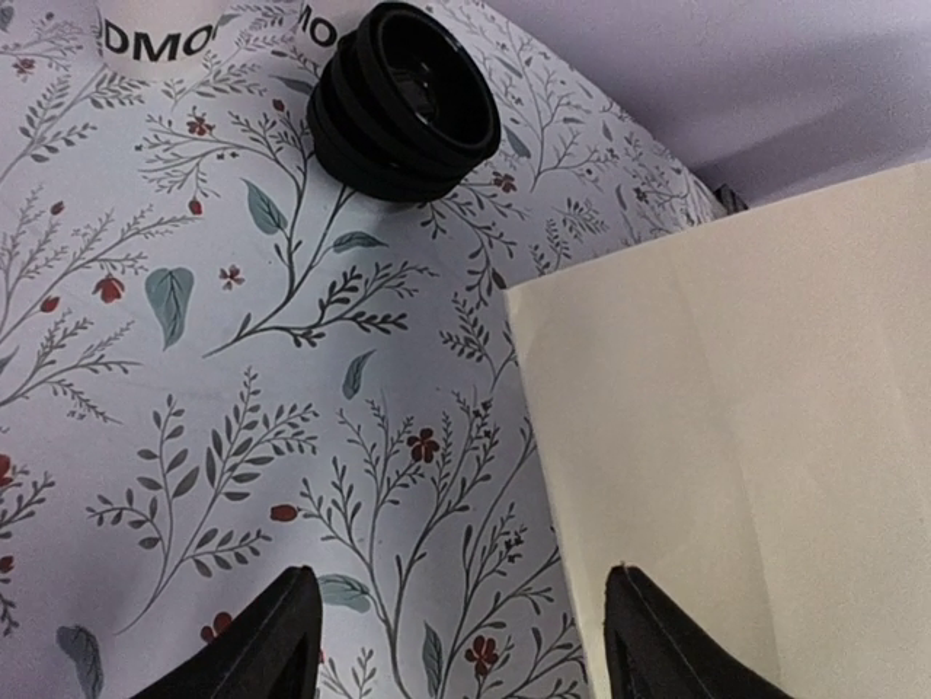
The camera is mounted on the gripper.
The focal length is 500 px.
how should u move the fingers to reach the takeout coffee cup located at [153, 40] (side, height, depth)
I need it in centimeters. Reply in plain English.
14.5 centimeters left, 14.1 centimeters up and 15.3 centimeters forward, gripper frame.
